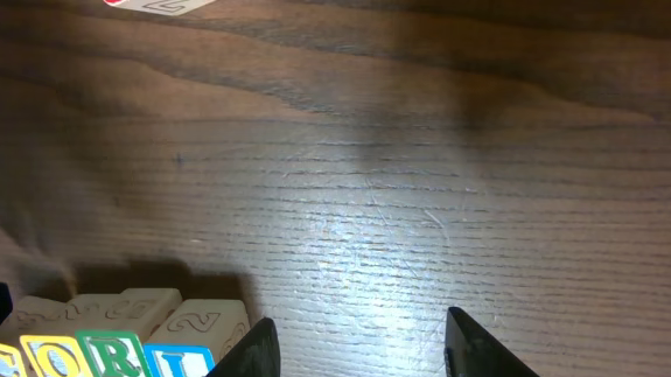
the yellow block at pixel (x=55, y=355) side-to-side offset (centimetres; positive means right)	-12.6
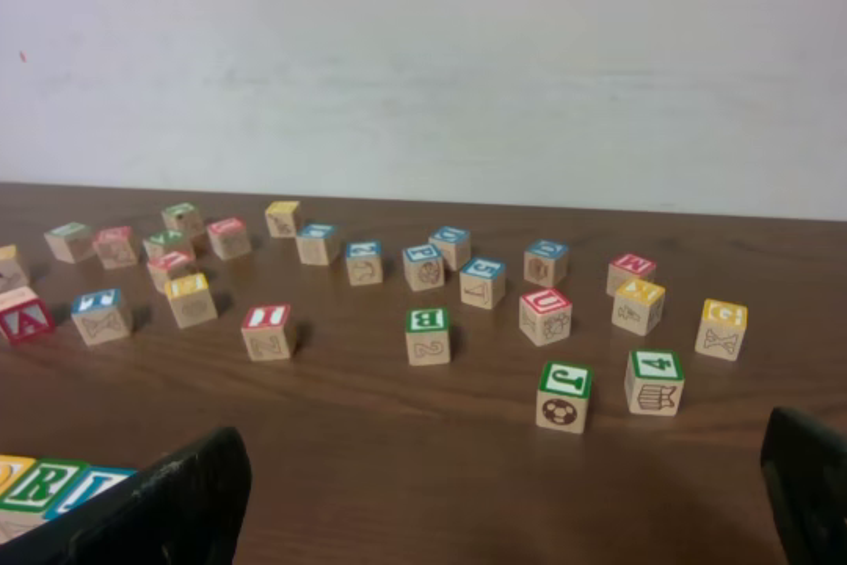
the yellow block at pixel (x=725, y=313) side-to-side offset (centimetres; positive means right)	17.0
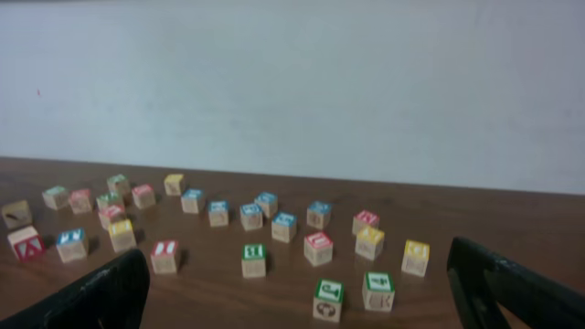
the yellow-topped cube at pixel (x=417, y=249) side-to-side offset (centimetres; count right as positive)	16.9
